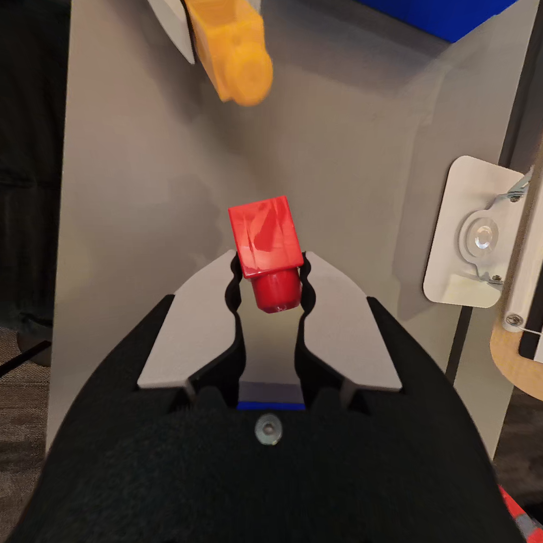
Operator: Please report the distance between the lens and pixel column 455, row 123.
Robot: 13.2in
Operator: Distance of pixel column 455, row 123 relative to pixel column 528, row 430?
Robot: 97.6in
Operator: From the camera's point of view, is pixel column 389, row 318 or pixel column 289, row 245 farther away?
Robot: pixel column 289, row 245
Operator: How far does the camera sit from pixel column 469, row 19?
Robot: 10.9in
